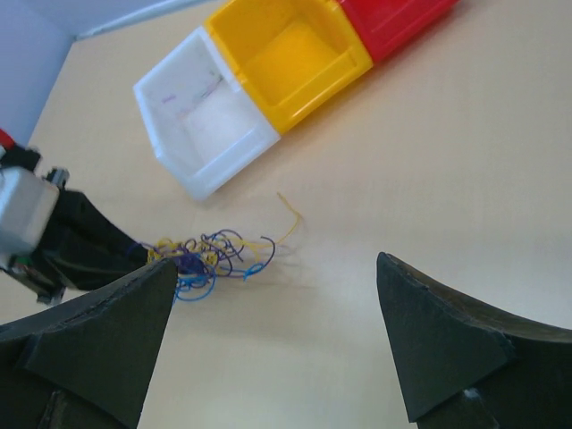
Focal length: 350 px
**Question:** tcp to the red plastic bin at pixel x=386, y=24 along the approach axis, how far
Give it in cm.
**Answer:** 27.6

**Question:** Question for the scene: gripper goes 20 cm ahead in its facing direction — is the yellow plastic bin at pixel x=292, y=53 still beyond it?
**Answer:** Yep.

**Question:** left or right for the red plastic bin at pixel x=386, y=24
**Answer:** right

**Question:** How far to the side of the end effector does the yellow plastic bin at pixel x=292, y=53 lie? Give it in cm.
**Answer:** right by 1.3

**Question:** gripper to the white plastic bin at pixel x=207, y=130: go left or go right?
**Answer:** left

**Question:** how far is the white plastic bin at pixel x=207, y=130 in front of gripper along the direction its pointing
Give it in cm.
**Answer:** 31.2

